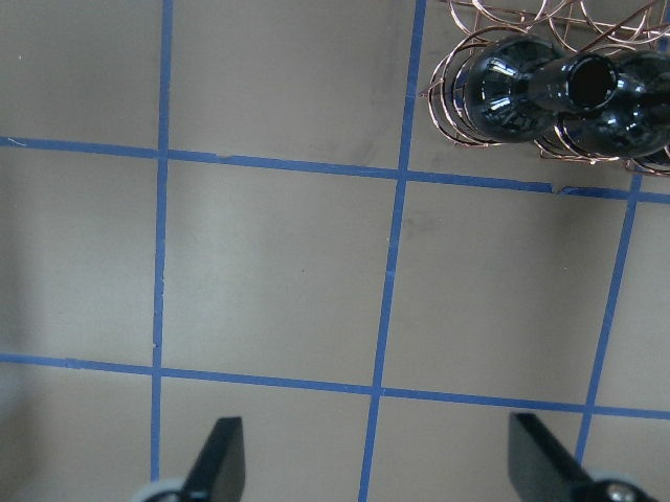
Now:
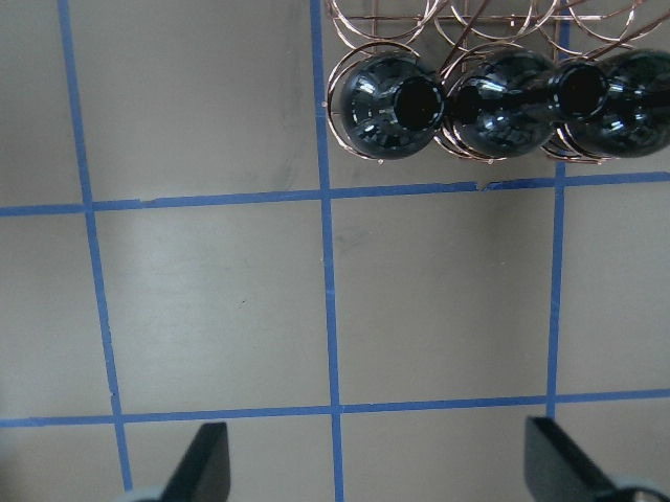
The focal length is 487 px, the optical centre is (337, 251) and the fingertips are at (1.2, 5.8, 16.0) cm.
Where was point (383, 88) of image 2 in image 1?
[523, 70]
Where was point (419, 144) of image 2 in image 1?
[535, 133]
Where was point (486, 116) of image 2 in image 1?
[611, 113]
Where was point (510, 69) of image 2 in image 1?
[641, 70]
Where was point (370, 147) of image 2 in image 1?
[487, 126]
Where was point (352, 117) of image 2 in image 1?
[480, 94]
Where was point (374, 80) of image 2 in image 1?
[510, 61]
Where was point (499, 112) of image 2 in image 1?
[636, 108]
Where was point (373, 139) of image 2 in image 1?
[495, 118]
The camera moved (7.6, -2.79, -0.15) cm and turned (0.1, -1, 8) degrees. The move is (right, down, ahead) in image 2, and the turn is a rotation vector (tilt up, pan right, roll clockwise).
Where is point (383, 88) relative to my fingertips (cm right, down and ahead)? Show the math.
In image 1: (523, 70)
Lens distortion: small
Corrected for the turn = (523, 70) rotated by (-0.1, 1, -8) degrees = (505, 45)
Disparity in x = 505 - 383 = 122 px
Pixels from centre = 505 - 337 = 168 px
Depth = (focal length * move right - pixels from centre * move ahead) / disparity = (487 * 7.6 - 168 * (-0.15)) / 122 = (3701.2 - (-25.2)) / 122 = 3726.4 / 122 = 30.5 cm
Right of the camera = (x - centre x) * depth / focal length = (383 - 337) * 30.5 / 487 = 2.9 cm
Down from the camera = (y - centre y) * depth / focal length = (88 - 251) * 30.5 / 487 = -10.2 cm
From the fingertips = (right, down, depth) - fingertips = (2.9, -10.2, 30.5) - (1.2, 5.8, 16.0) = (1.7, -16.0, 14.5) cm
Between the fingers? no
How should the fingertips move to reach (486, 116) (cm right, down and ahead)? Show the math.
In image 1: (611, 113)
Lens distortion: small
Corrected for the turn = (611, 113) rotated by (-0.1, 1, -8) degrees = (600, 75)
Disparity in x = 600 - 486 = 114 px
Pixels from centre = 600 - 337 = 263 px
Depth = (focal length * move right - pixels from centre * move ahead) / disparity = (487 * 7.6 - 263 * (-0.15)) / 114 = (3701.2 - (-39.45)) / 114 = 3740.65 / 114 = 32.8 cm
Right of the camera = (x - centre x) * depth / focal length = (486 - 337) * 32.8 / 487 = 10.0 cm
Down from the camera = (y - centre y) * depth / focal length = (116 - 251) * 32.8 / 487 = -9.1 cm
From the fingertips = (right, down, depth) - fingertips = (10.0, -9.1, 32.8) - (1.2, 5.8, 16.0) = (8.8, -14.9, 16.8) cm
Between the fingers? no
